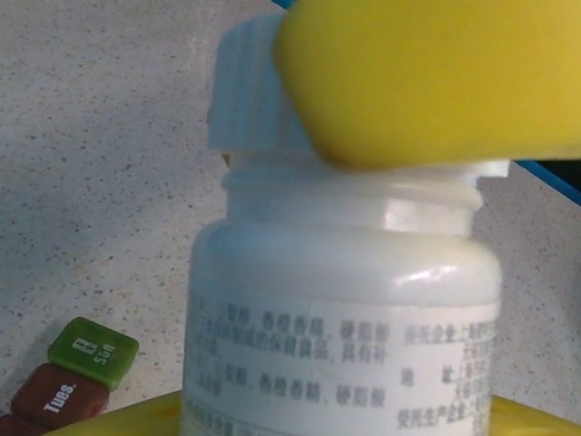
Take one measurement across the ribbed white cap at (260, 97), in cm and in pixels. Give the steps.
True size ~ 1.5 cm
Edges: (260, 17), (260, 150)
Size in the image = 150 - 17 = 133 px
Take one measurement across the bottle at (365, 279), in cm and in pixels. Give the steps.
True size ~ 4.0 cm
Edges: (191, 269), (499, 288)
Size in the image = sqrt((499 - 191)**2 + (288 - 269)**2) = 309 px
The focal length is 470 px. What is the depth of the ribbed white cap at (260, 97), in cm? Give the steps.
Depth = focal length * true size / size in the image = 470 * 1.5 / 133 = 5.3 cm
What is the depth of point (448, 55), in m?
0.04
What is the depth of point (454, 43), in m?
0.04
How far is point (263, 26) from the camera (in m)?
0.05
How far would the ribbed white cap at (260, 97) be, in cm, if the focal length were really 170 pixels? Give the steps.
Depth = focal length * true size / size in the image = 170 * 1.5 / 133 = 1.9 cm
